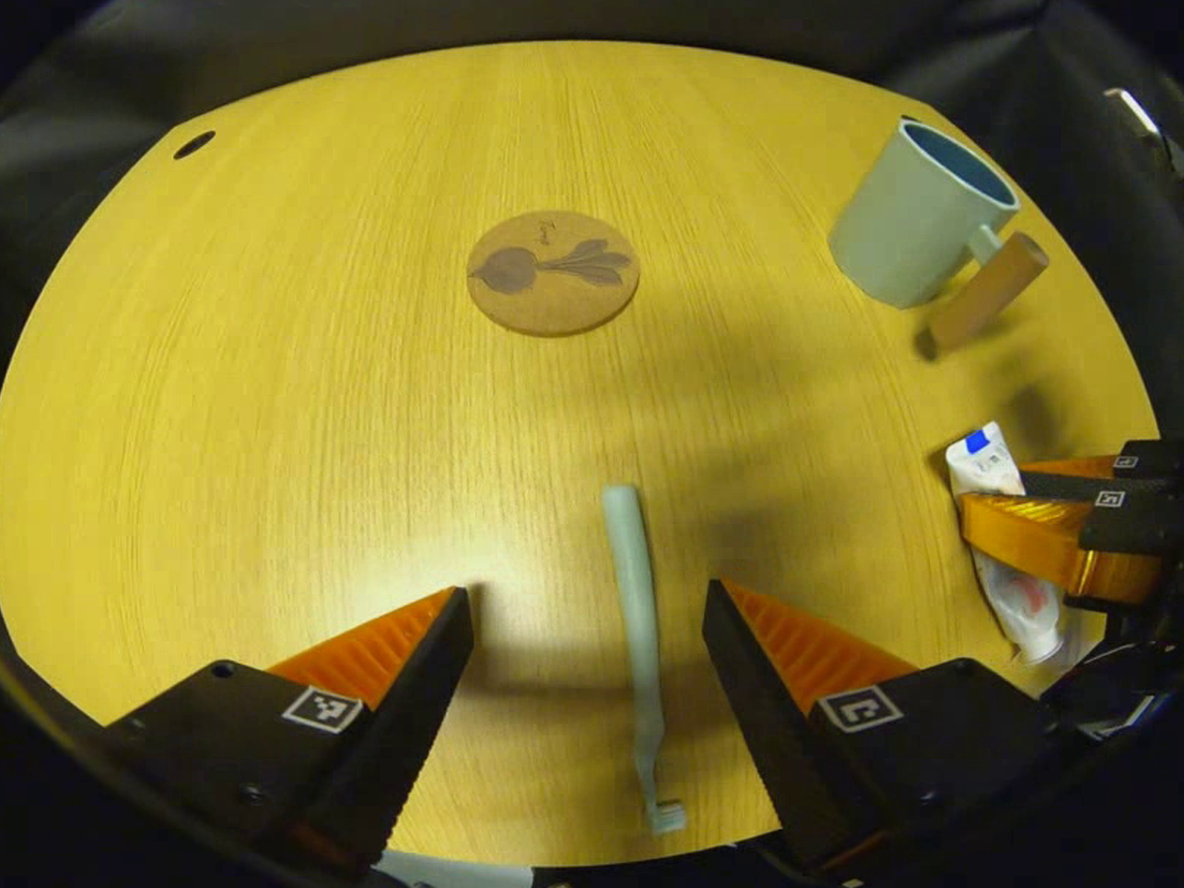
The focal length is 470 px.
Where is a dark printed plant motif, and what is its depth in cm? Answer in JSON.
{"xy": [594, 264], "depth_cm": 21.3}
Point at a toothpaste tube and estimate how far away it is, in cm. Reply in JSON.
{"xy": [979, 480], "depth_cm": 16.1}
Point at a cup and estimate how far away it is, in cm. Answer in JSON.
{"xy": [926, 213], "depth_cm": 15.7}
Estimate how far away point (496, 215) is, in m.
0.235
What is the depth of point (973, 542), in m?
0.160
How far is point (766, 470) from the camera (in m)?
0.181
